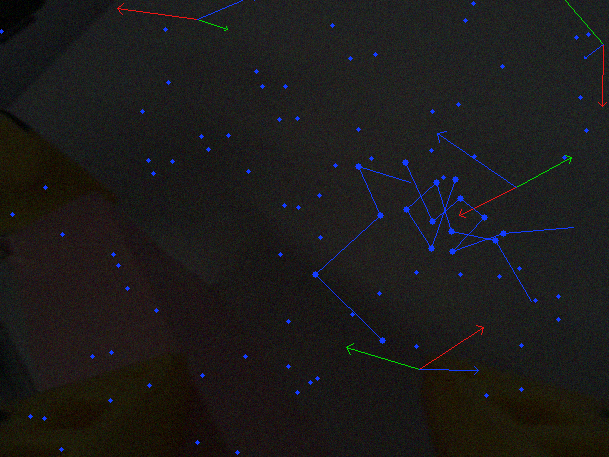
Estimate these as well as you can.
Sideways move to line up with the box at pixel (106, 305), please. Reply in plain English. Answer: Seen from the wrist camera, the box at pixel (106, 305) is offset from the fingertips by 6.7 cm to the left.
